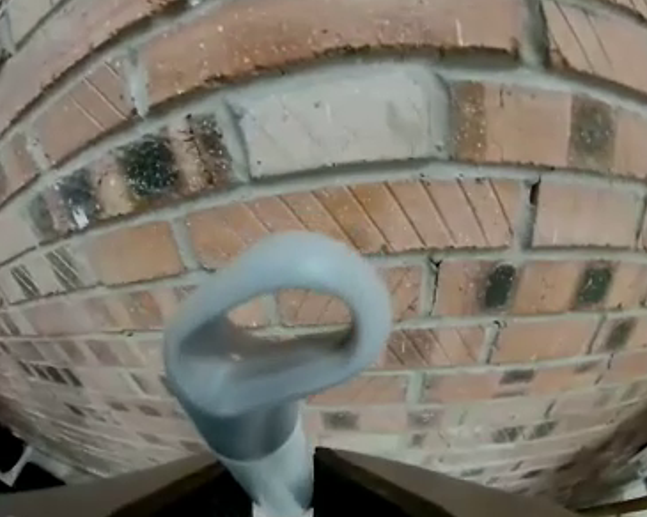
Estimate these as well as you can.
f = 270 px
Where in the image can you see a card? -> I don't see a card.
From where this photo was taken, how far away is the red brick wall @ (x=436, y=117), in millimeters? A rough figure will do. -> 151 mm.
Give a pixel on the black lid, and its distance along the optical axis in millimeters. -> I don't see a black lid.
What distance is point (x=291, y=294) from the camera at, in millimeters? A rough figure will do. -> 209 mm.
